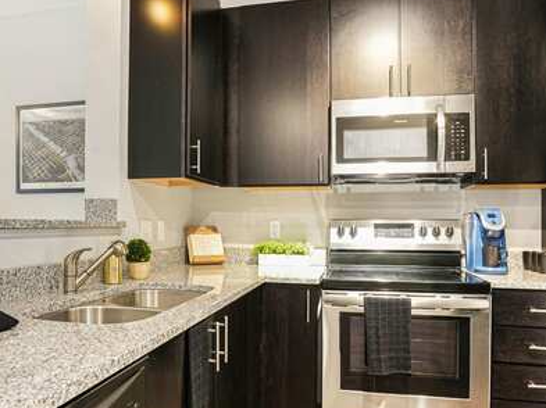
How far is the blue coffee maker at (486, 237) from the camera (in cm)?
226.3
